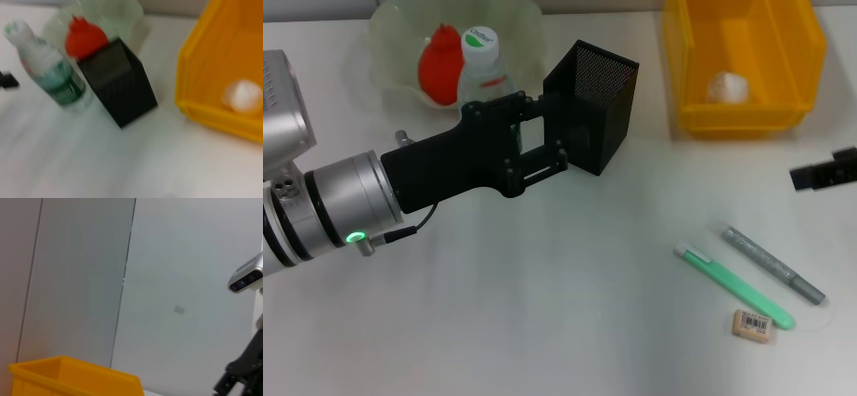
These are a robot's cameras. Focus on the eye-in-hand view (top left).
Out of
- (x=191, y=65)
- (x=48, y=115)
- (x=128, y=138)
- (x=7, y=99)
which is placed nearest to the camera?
(x=191, y=65)

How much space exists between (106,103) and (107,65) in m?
0.074

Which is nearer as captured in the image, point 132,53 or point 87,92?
point 132,53

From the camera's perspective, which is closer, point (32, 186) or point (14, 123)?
point (32, 186)

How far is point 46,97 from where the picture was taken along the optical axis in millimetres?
488

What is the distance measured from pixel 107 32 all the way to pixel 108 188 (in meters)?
0.335

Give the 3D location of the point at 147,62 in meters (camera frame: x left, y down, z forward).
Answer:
(-0.025, -0.069, 0.461)

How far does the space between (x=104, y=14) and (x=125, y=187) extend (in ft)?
1.273

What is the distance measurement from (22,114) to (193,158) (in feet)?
1.086

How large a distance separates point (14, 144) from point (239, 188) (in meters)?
0.365

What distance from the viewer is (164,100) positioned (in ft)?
1.317

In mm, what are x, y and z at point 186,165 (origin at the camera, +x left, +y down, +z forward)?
(-70, 87, 331)

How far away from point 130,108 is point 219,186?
15.5 centimetres

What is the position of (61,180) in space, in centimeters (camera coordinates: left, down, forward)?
(10.8, 12.0, 37.5)

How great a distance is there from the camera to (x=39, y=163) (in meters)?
0.404

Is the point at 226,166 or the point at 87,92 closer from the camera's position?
the point at 226,166

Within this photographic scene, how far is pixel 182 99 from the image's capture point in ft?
1.035

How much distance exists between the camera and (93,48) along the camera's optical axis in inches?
18.81

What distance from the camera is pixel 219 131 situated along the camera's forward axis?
344mm

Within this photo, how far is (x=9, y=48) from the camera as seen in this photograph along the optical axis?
633 millimetres

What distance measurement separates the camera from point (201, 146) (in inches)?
13.38

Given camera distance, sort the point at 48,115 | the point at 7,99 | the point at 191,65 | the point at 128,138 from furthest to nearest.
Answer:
1. the point at 7,99
2. the point at 48,115
3. the point at 128,138
4. the point at 191,65

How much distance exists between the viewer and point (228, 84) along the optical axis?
15.04 inches
